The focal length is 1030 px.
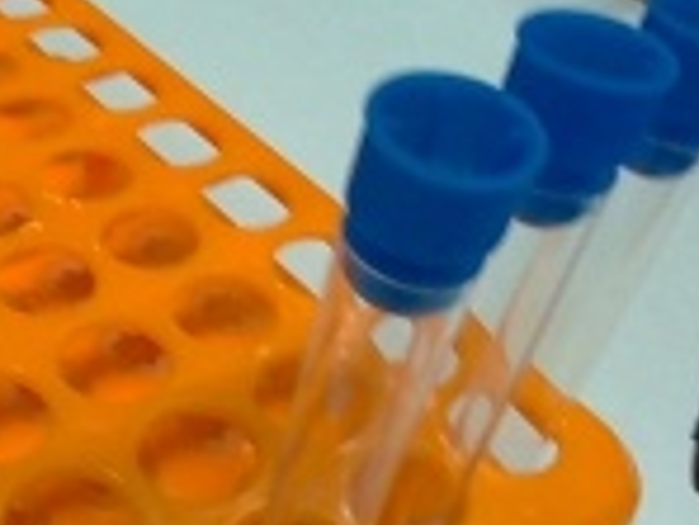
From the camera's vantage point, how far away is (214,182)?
0.205m

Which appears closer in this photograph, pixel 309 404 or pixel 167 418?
pixel 309 404

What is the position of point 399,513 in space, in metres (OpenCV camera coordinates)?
(0.007, 0.037, 0.153)

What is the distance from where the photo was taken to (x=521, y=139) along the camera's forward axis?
0.317 feet

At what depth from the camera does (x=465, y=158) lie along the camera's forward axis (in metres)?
0.099

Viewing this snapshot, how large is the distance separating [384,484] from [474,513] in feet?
0.105

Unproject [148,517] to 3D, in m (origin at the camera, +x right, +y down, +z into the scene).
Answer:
(-0.029, 0.036, 0.142)

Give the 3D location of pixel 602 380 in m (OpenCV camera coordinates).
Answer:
(0.059, 0.028, 0.253)

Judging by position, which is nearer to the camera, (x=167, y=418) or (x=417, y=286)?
(x=417, y=286)

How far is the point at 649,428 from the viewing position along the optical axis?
0.245 m

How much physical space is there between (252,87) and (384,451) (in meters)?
0.219

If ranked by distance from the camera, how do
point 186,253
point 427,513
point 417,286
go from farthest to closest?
point 186,253, point 427,513, point 417,286

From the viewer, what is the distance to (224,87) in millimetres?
320

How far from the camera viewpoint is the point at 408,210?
95mm

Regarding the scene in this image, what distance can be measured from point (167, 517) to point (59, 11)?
147 millimetres

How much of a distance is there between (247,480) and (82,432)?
0.085 ft

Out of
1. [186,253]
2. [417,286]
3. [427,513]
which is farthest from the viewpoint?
[186,253]

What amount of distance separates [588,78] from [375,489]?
55 mm

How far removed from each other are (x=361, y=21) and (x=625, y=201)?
24.4 centimetres

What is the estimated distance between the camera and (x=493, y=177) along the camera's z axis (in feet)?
0.306

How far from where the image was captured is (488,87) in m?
0.098

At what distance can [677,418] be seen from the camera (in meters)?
0.248

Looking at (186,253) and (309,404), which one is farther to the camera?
(186,253)
